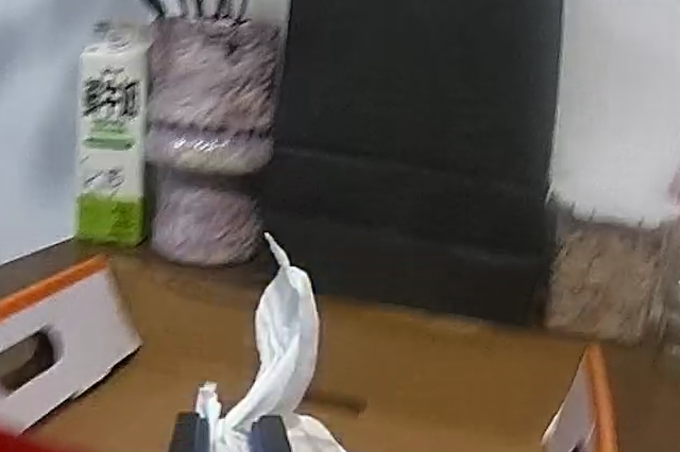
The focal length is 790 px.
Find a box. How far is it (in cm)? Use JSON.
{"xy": [117, 62], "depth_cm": 79.8}
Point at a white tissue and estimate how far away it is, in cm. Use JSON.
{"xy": [288, 320], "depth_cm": 16.4}
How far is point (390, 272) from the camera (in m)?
0.700
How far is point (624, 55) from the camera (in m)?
0.675
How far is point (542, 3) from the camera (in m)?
0.593
